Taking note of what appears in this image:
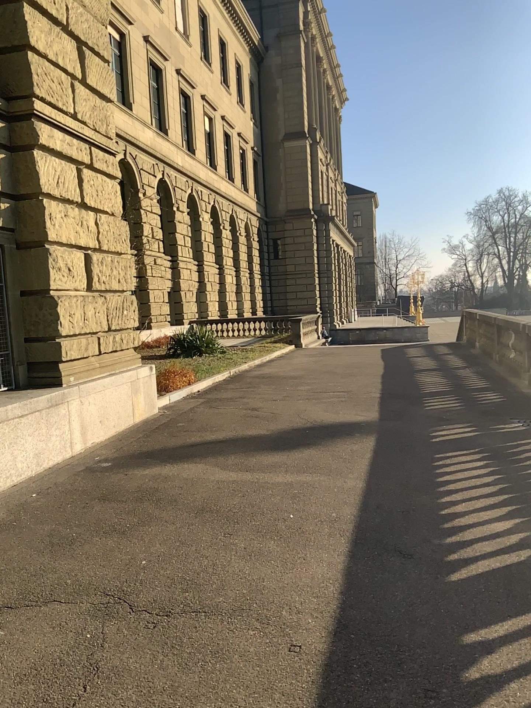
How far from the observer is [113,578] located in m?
3.40

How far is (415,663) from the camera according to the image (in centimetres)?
258

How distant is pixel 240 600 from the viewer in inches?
124

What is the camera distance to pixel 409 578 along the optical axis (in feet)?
11.1

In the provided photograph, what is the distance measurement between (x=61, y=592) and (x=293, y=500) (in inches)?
76.8

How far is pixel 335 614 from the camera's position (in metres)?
3.01

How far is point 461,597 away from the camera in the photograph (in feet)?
10.4

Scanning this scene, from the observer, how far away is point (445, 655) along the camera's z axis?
265 cm

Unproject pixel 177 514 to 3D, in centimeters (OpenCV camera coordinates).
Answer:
(-65, 124, 434)

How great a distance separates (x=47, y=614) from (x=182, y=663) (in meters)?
0.87

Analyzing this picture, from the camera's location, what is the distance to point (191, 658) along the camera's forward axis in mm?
2625

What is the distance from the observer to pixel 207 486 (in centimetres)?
497

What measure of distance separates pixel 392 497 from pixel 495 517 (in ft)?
2.61

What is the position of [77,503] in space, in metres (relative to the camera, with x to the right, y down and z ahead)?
(-1.51, 1.27, 4.76)

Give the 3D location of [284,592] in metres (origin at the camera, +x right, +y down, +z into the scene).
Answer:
(0.11, 1.36, 3.24)
